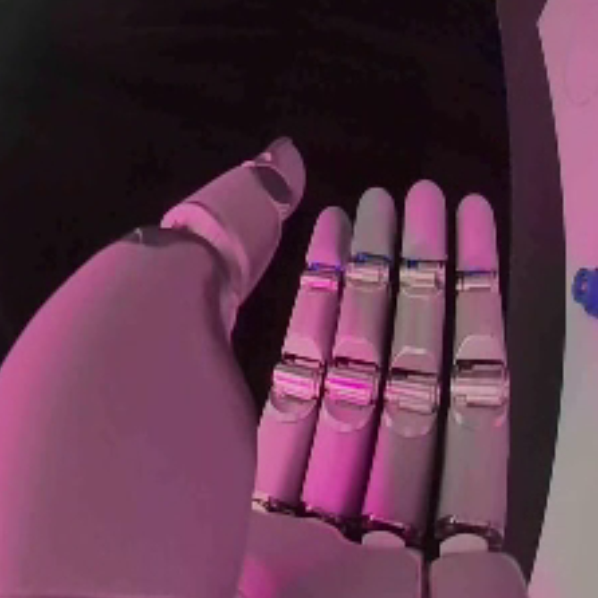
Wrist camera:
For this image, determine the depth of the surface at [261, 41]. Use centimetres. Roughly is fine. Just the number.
74
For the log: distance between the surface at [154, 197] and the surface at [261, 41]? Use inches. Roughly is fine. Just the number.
15
